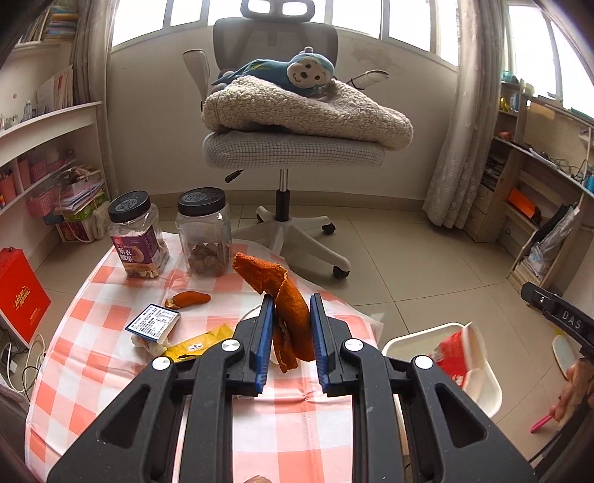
**Question:** Figure out whether point <425, 122> or point <244, 438> is nearer the camera.
**Answer:** Point <244, 438>

**Question:** Assess if the long orange peel seen at <281, 293> is at a larger distance from the camera than the labelled packet seen at <152, 323>.
**Answer:** Nope

**Question:** Find the distance between the small orange peel seen at <187, 299> and the camera. (Unit: meters)
**Answer:** 0.372 m

**Question:** What's the range from the camera to the yellow wrapper seen at <200, 343>, in meters?
**Answer:** 0.318 m

**Question:** which is nearer, point <414, 103> or the office chair seen at <290, 156>
**Answer:** The office chair seen at <290, 156>

